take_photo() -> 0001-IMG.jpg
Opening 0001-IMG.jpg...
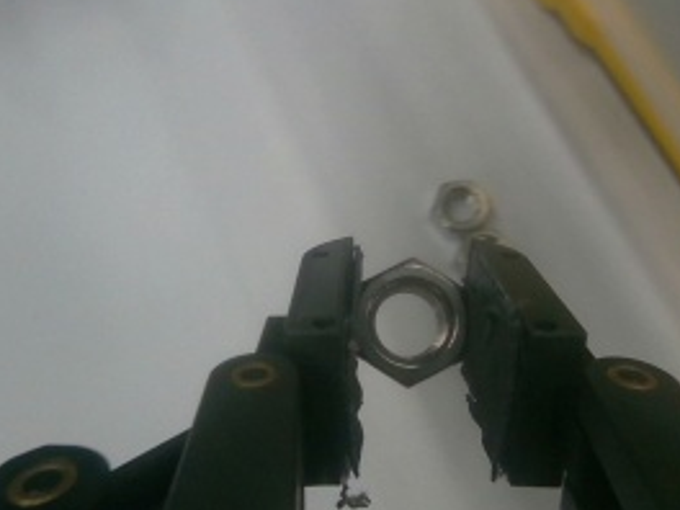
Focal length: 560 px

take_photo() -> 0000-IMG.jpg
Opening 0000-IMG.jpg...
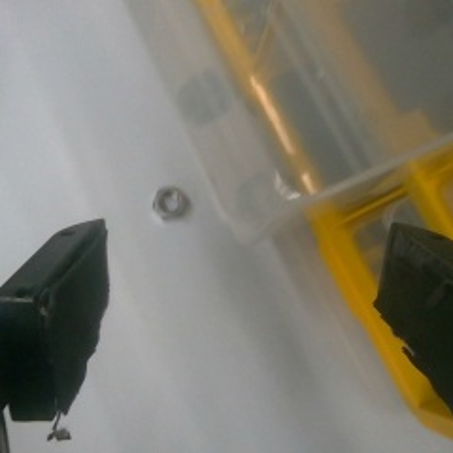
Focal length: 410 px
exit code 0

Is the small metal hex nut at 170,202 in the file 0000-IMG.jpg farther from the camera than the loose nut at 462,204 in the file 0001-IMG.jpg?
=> Yep
